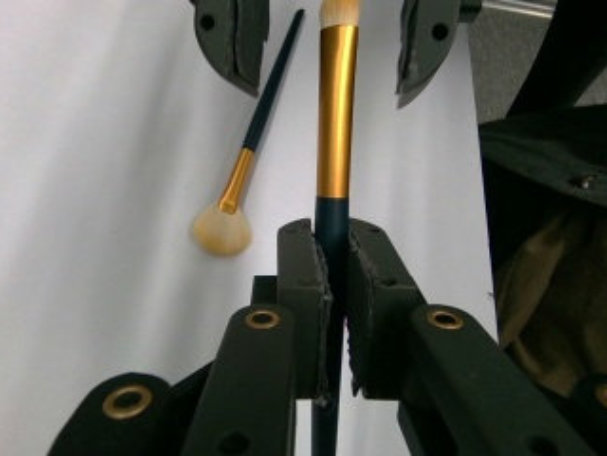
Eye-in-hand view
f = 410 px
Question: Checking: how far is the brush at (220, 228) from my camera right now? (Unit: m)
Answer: 0.191 meters

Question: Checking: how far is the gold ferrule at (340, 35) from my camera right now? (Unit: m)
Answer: 0.089 meters

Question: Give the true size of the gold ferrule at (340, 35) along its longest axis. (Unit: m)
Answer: 0.037 meters

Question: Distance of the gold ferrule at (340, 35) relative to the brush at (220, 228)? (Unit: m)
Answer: 0.118 meters

